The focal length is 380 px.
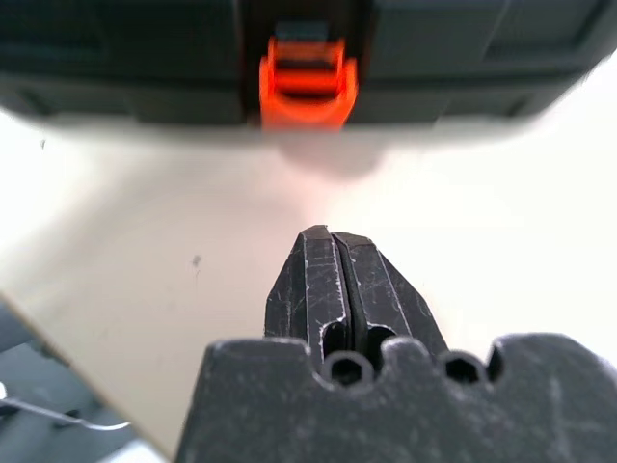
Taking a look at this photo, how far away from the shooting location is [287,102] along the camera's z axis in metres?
0.122

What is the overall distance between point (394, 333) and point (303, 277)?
1.9 centimetres

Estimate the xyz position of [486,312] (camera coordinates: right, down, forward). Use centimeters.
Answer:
(6.1, 2.8, 13.0)

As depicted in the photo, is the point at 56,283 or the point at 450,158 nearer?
the point at 56,283

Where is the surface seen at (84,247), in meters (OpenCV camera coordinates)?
(-0.074, 0.006, 0.127)

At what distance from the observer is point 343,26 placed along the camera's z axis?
0.115 meters

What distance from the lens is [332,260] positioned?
7.4cm

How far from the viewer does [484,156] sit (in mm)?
157

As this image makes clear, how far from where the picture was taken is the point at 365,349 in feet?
0.203

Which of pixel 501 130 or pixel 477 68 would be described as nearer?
pixel 477 68

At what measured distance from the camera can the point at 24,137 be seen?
0.143m

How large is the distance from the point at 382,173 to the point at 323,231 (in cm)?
7.4

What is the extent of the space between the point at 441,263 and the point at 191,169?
9.7 centimetres

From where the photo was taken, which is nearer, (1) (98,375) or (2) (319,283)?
(2) (319,283)

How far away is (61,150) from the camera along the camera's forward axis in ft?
0.464

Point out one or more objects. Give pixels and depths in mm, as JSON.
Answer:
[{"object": "smooth glossy orange latch", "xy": [308, 82], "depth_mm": 121}]

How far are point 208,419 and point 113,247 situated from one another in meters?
0.103

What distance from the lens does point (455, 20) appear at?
111mm
